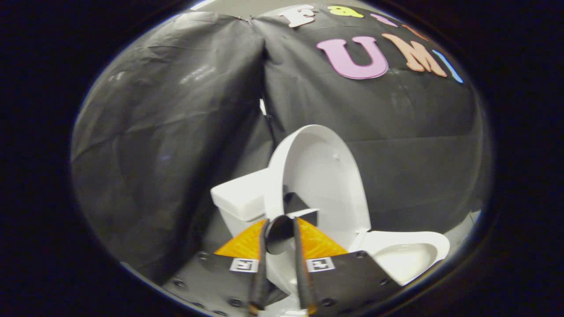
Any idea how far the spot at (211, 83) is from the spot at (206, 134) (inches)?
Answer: 8.7
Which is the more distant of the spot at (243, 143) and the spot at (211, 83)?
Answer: spot at (243, 143)
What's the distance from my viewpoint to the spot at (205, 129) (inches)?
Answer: 15.9
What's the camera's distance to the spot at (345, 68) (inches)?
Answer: 18.1
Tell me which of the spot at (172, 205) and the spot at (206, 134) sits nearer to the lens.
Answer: spot at (172, 205)
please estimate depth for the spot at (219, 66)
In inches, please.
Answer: 15.5
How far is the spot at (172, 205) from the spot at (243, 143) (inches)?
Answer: 14.7
